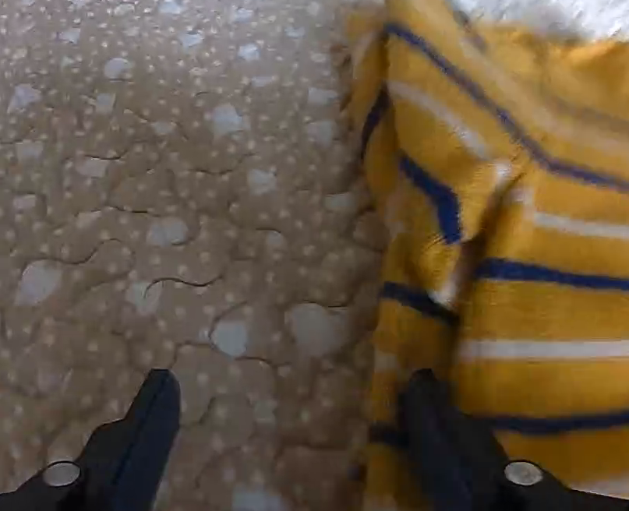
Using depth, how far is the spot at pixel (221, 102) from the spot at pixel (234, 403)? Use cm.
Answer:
Looks like 12.2 cm.
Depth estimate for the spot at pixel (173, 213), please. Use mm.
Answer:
156 mm.
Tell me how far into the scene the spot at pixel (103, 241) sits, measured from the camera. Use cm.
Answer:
That's 14.5 cm.
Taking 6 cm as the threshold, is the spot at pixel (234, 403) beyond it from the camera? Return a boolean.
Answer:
true
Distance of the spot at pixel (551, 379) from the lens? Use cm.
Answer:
Approximately 12.3 cm.
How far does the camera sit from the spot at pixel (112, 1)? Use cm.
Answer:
21.8 cm.
